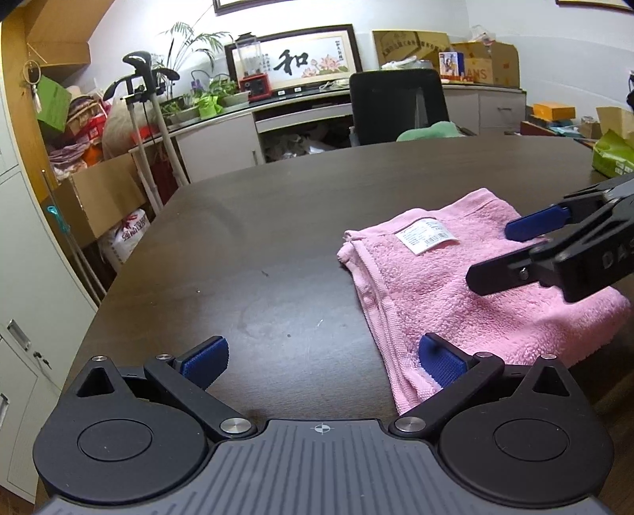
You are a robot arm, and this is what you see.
- What's the z-distance of the surface at (223, 232) from the camera? Roughly is fine. Spell it out.
- Thirty-two centimetres.
- checking depth order, the surface at (503, 310) or the surface at (549, 108) nearer the camera?
- The surface at (503, 310).
- Which is at less depth: the surface at (306, 186) or the surface at (462, 67)?
- The surface at (306, 186).
- Say the depth of the surface at (282, 164). Roughly is fine. Spell it out.
- Fifty centimetres.
- What is the distance between the surface at (306, 186) and the surface at (503, 310), measured point to point? Roughly is fine. Spell it out.
- Thirty-one centimetres.
- What depth does the camera see the surface at (250, 45) at? Roughly is fine. Spell it out.
- One hundred thirty-three centimetres.
